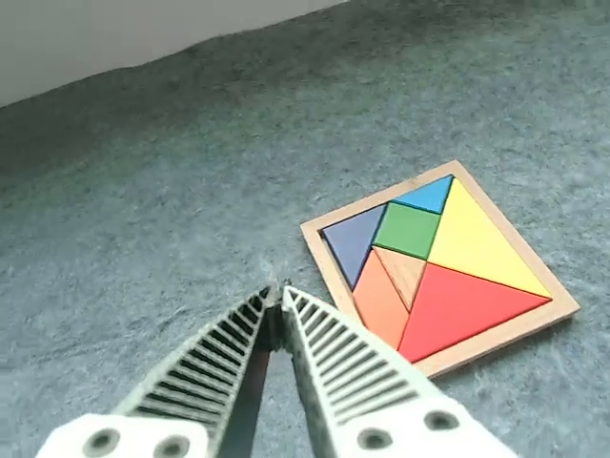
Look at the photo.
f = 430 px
quick check: the point at (x=557, y=195) or the point at (x=521, y=30) closer to cam?
1) the point at (x=557, y=195) 2) the point at (x=521, y=30)
Answer:
1
The point at (x=578, y=411) and the point at (x=95, y=361): how much farther off is the second one?
1) 23.5 cm 2) 2.9 cm 3) 11.7 cm 4) 5.8 cm
Answer:
4
Work out how far the point at (x=521, y=30) is from the point at (x=341, y=247).
1) 55.2 cm 2) 113.5 cm 3) 233.1 cm 4) 26.9 cm
Answer:
4
How far away from the viewer does the point at (x=553, y=160) sit?
1) 29.8 cm 2) 64.7 cm
Answer:
1
